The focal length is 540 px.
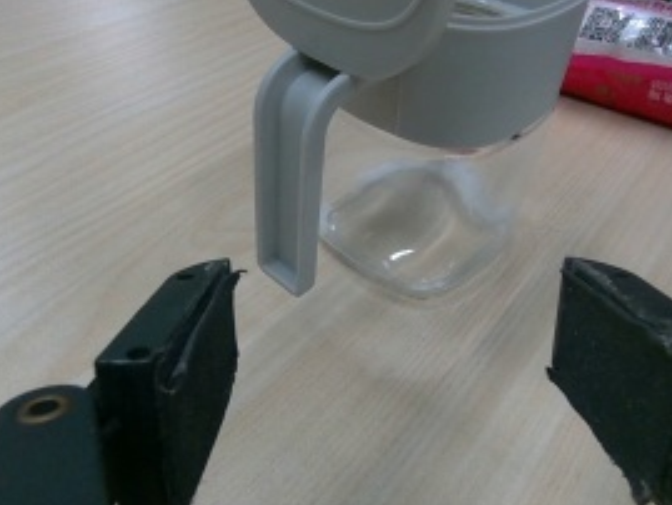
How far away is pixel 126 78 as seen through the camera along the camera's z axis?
0.328 m

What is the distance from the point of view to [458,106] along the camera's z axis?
146 millimetres

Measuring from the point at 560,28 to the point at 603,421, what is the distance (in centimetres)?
11.0

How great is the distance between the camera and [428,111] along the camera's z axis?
0.148 metres

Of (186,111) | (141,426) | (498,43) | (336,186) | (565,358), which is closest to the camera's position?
(141,426)

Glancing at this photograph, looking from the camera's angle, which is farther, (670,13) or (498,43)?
(670,13)

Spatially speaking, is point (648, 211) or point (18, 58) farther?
point (18, 58)

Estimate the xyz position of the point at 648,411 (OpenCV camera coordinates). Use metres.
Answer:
(0.043, 0.022, 0.074)

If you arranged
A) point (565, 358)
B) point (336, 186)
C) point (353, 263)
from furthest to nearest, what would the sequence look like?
point (336, 186), point (353, 263), point (565, 358)

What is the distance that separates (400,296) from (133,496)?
145mm

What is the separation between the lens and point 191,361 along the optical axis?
0.076 meters

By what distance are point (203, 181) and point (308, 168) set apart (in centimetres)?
12.5

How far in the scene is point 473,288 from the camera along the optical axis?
210 millimetres

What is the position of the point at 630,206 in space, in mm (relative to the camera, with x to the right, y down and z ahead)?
(137, -22, 248)

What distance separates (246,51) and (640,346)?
333mm

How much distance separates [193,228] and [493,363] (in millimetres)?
133

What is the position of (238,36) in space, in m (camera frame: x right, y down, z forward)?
(-0.067, -0.148, 0.374)

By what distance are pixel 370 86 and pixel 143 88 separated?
212 mm

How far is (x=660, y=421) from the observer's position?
7.1cm

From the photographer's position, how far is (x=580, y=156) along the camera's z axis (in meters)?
0.276

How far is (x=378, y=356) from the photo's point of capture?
18.7 cm

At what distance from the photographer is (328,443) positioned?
16.4 centimetres

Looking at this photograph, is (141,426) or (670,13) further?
(670,13)
